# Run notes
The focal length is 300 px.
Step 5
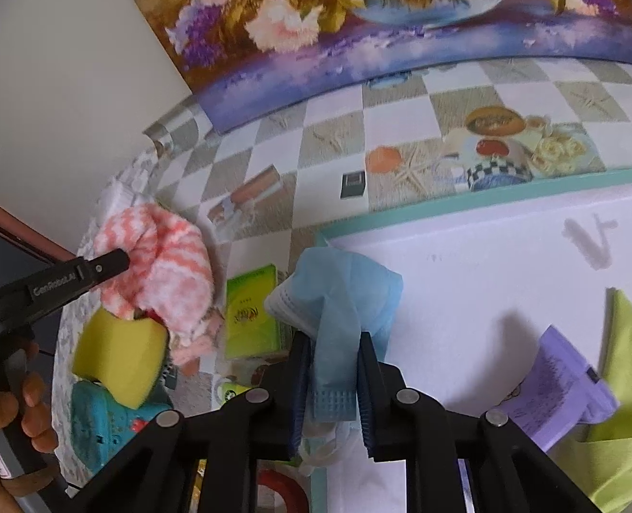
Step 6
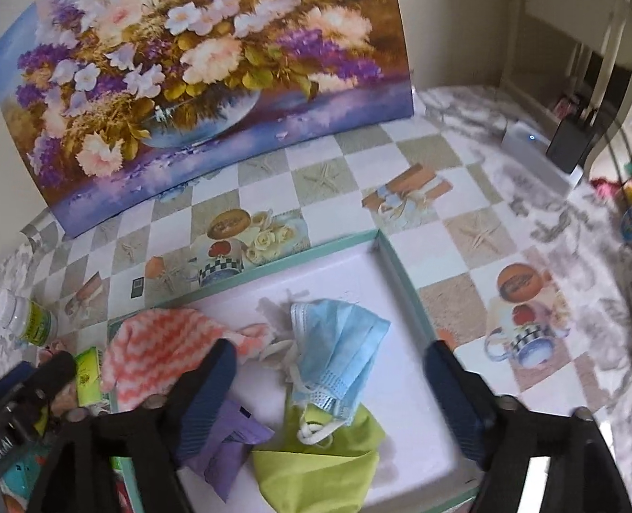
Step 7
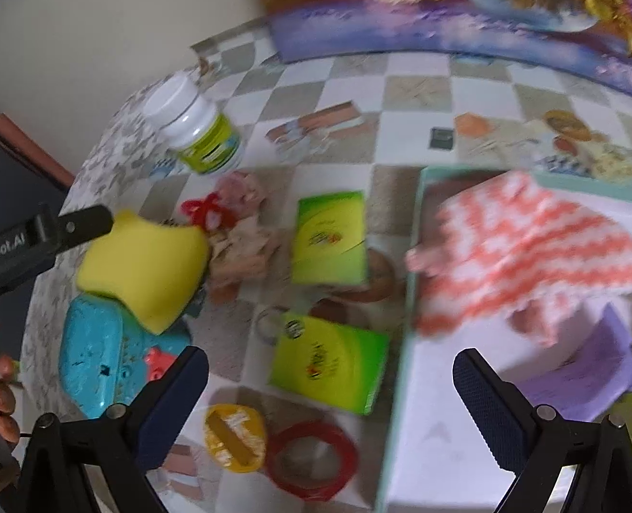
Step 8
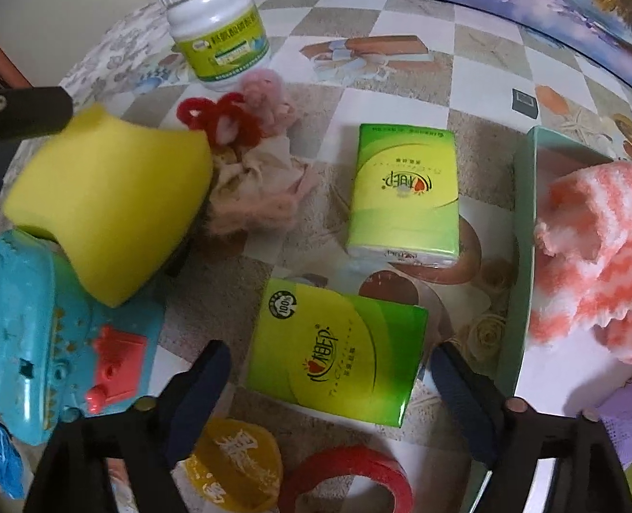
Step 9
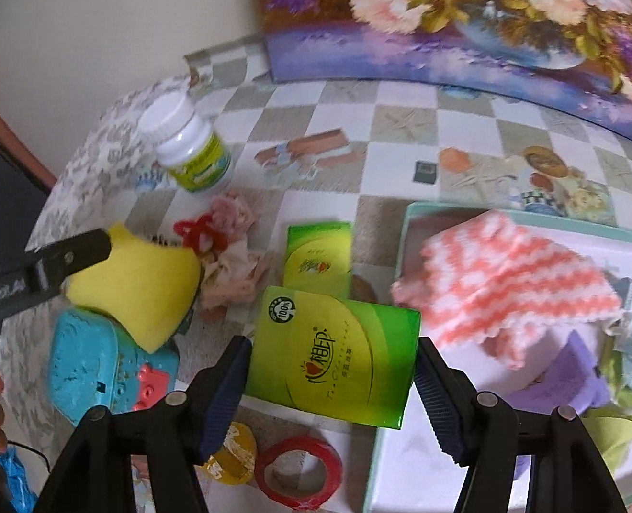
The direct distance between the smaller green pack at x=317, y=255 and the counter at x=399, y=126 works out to 16.5 centimetres.
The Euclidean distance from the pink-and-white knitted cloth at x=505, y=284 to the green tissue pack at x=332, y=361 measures 13.6 centimetres.
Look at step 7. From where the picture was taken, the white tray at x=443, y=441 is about 13.4 centimetres away.
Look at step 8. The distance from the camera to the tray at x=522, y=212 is 11.1 centimetres.
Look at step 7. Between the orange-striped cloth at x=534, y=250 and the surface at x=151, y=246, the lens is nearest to the orange-striped cloth at x=534, y=250.
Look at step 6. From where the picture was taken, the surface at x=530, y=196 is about 27.2 centimetres away.
